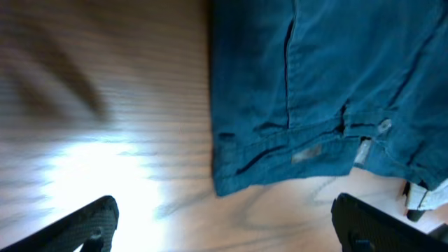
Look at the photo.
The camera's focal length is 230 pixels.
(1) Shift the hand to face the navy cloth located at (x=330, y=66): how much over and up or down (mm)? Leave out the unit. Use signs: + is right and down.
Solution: 85, -36
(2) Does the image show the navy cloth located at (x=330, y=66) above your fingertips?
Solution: yes
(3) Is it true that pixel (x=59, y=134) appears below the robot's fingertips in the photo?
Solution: no
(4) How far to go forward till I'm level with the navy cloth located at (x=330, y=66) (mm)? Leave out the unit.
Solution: 115
